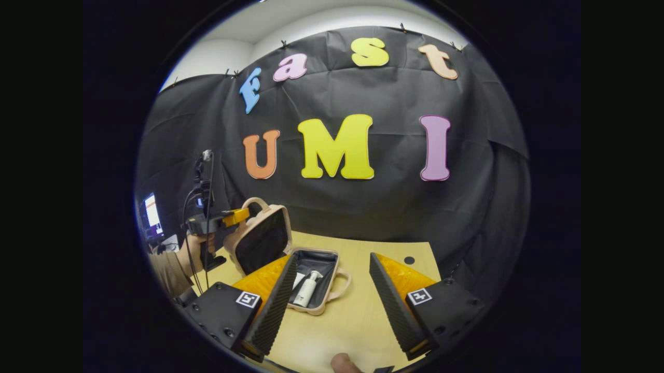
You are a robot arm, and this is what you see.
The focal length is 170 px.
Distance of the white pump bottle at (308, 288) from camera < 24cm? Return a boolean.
False
